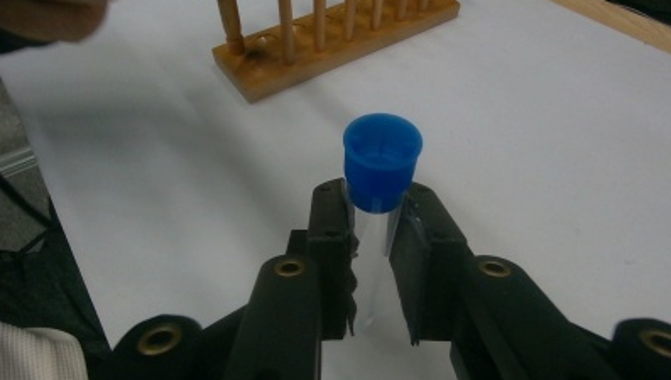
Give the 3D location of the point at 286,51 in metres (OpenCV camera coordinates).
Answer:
(-0.040, -0.112, 0.297)

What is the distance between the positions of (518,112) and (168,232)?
0.902 ft

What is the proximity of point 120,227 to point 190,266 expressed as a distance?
56mm

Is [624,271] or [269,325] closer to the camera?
[269,325]

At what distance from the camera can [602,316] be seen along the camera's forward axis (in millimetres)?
199

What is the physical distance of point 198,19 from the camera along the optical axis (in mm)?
370

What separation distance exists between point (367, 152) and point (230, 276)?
16.1 centimetres

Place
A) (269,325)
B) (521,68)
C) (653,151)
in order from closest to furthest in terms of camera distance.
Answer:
1. (269,325)
2. (653,151)
3. (521,68)

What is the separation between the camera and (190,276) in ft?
0.687

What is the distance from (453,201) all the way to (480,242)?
0.032m

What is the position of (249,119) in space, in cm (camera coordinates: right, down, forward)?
(-6.7, -5.5, 28.6)

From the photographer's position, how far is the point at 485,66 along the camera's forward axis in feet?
1.085

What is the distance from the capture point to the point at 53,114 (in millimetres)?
287

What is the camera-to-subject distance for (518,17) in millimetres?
382

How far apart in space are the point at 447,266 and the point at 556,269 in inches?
7.05

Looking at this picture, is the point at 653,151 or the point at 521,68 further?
the point at 521,68

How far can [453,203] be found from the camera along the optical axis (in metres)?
0.242

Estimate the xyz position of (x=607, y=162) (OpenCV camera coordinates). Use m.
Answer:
(0.197, -0.020, 0.265)

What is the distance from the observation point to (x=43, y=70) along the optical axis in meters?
0.318

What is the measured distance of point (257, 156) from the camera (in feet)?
0.864

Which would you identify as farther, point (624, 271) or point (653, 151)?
point (653, 151)

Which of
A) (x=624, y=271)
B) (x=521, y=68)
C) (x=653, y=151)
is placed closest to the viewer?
(x=624, y=271)

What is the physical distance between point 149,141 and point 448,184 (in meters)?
0.218
